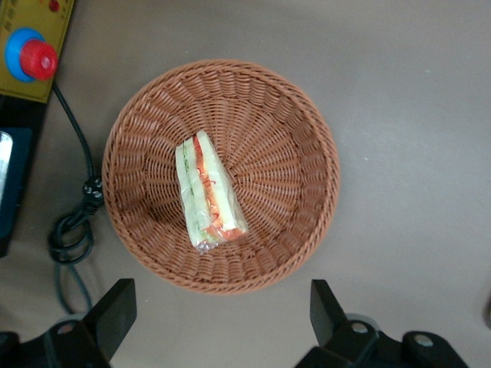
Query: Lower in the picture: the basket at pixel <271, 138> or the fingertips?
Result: the fingertips
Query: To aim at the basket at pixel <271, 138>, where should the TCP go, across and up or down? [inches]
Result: right by 1.8 / up by 3.1
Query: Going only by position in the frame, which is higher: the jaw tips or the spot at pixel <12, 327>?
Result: the jaw tips
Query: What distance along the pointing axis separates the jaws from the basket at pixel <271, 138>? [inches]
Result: 9.7
